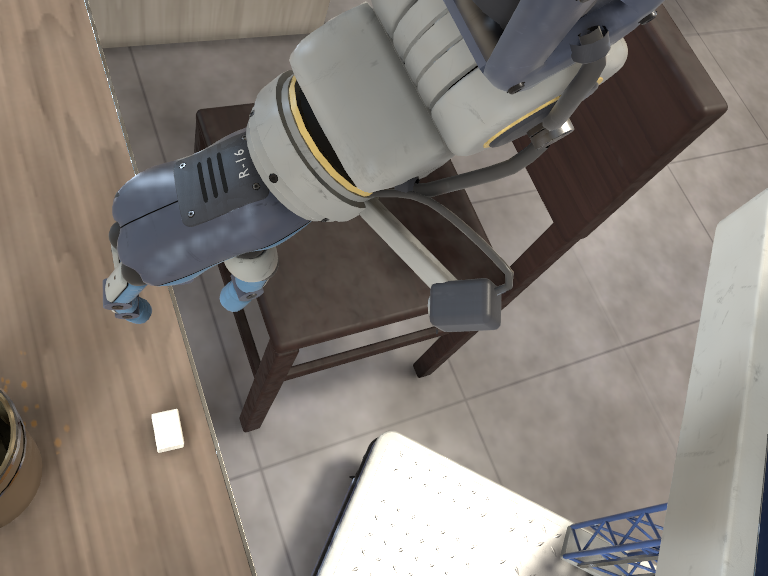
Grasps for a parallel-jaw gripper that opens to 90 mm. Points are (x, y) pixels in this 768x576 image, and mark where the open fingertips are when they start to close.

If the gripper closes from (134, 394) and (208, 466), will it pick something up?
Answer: Yes

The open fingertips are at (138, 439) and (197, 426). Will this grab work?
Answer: Yes

